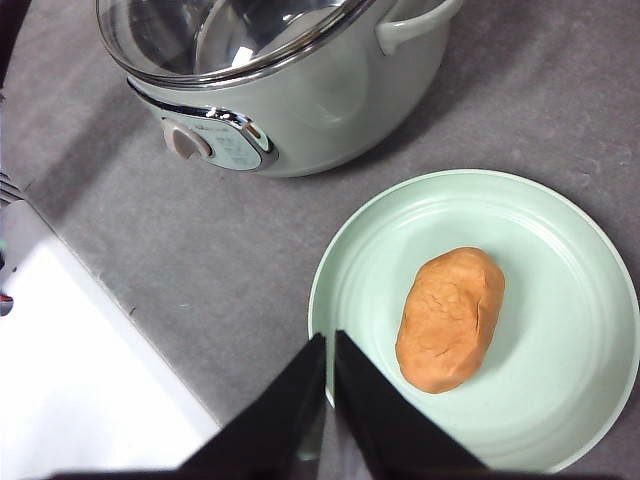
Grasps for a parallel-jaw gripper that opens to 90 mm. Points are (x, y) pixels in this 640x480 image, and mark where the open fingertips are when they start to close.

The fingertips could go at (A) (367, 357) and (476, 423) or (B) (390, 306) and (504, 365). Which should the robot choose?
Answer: B

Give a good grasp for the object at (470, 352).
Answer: [[393, 303], [512, 340]]

